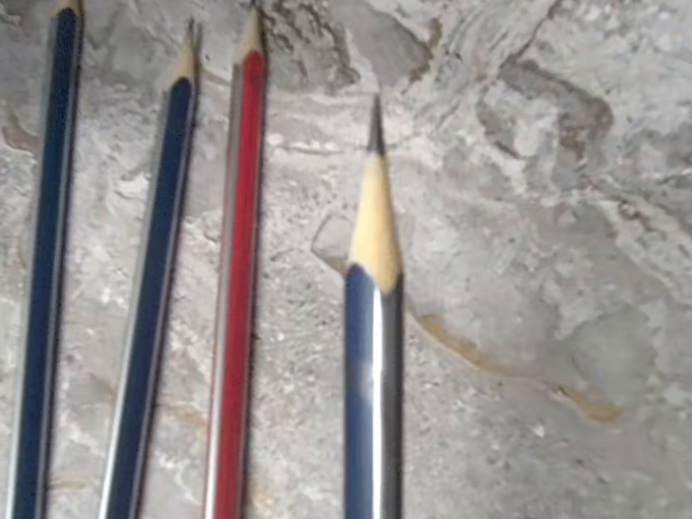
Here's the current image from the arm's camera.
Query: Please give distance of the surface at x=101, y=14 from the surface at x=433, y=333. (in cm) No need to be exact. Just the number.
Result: 13
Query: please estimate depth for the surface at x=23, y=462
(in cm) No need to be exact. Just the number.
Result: 15
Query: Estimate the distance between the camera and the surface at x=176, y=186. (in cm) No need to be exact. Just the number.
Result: 16
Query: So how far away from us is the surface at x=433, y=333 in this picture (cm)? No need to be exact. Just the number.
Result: 12
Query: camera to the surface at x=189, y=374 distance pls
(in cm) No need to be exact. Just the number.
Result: 15
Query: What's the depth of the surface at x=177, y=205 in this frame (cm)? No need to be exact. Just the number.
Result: 16
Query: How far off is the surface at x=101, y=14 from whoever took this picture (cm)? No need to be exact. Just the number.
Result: 20
